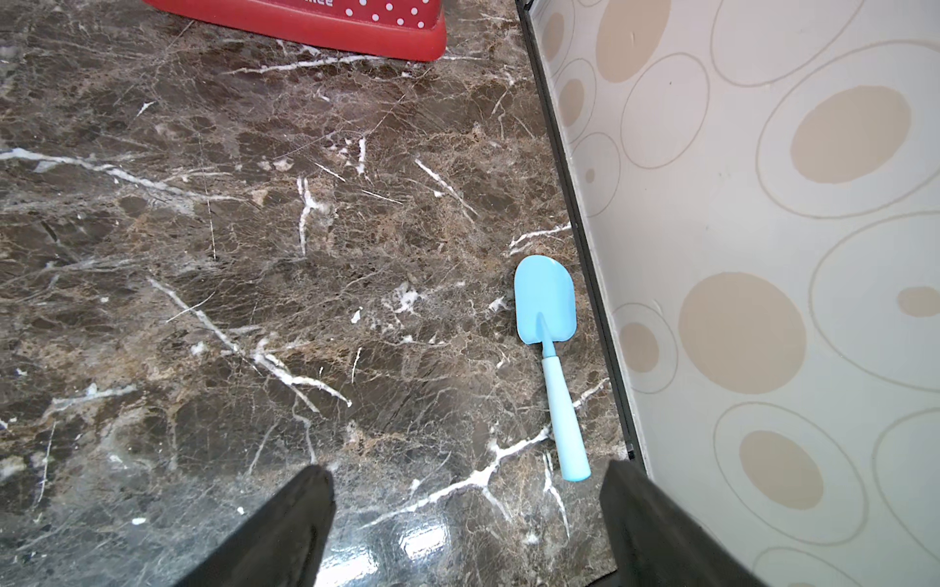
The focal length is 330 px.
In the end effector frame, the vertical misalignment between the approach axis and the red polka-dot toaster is sixteen centimetres up.
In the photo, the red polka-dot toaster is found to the left of the gripper.
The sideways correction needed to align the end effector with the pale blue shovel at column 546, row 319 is eight centimetres to the right.
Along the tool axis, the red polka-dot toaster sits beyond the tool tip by thirty-four centimetres.
